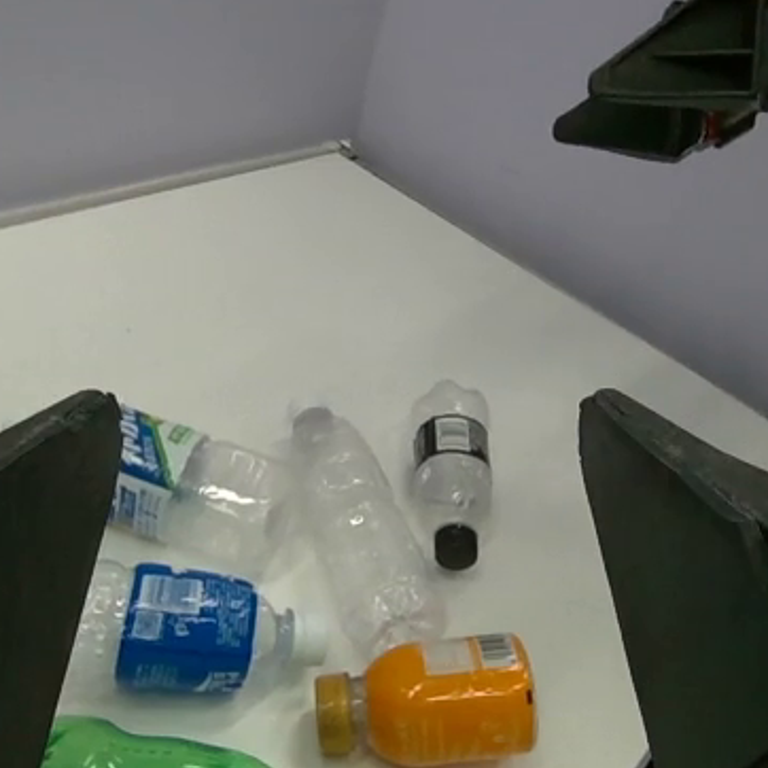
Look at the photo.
[request] how far to the orange bottle from the fingertips
Roughly is fine. If something is missing from the image, reply absent.
[reply] 0.35 metres.
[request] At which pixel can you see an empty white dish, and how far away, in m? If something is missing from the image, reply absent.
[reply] absent
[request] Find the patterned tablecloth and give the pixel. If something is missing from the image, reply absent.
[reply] absent
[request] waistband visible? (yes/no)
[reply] No.
